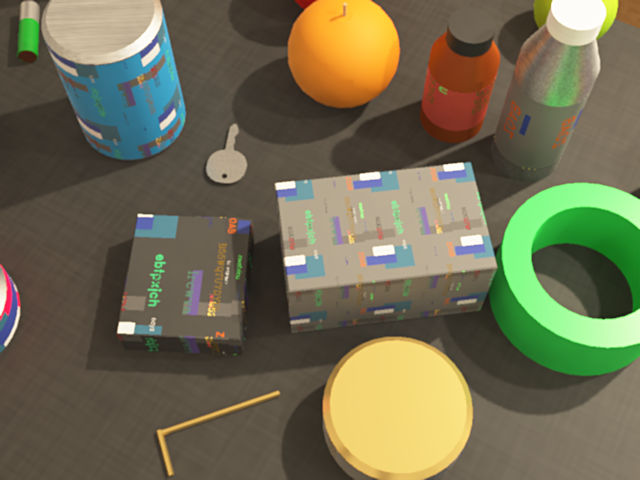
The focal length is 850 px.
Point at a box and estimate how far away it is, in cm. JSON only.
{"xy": [187, 285], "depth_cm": 52.2}
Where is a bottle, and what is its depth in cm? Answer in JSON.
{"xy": [548, 90], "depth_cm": 50.5}
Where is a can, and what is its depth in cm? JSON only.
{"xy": [117, 73], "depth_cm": 51.4}
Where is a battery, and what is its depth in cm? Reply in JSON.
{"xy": [28, 31], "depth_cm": 63.7}
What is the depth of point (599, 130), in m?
0.610
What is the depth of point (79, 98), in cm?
54.2
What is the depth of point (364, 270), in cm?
48.7
